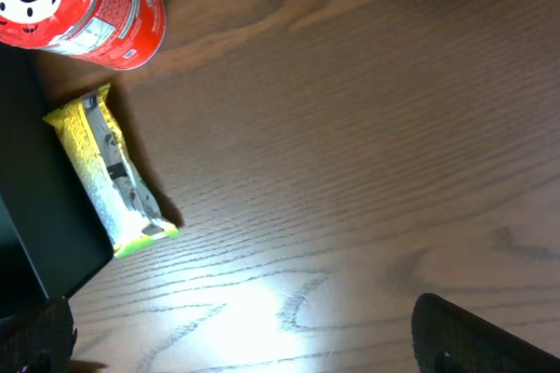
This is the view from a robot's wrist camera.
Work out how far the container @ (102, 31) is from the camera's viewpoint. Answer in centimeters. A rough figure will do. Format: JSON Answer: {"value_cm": 18}
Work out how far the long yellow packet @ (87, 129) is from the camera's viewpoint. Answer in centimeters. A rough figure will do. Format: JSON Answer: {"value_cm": 25}
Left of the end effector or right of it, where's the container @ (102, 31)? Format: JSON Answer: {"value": "left"}
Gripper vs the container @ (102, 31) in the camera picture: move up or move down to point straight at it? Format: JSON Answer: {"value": "up"}
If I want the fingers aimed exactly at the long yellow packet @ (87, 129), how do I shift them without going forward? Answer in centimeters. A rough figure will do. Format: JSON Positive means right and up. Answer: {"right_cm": -11, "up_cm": 1}
